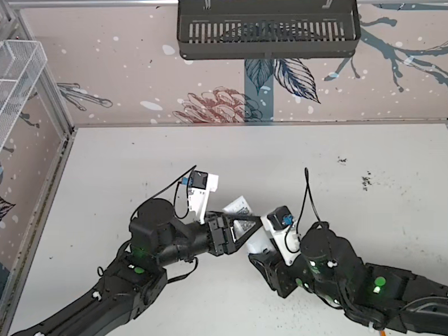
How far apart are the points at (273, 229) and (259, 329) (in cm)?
29.8
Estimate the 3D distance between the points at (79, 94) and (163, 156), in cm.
31.6
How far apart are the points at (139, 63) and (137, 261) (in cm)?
65.6
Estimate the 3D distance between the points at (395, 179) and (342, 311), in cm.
40.9
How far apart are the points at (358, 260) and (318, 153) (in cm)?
59.8
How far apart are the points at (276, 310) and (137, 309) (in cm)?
36.5
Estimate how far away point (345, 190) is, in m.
1.098
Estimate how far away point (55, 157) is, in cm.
124.9
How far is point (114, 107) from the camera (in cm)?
126.2
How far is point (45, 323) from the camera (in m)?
0.491
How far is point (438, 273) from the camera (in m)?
0.941
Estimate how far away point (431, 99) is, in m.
1.225
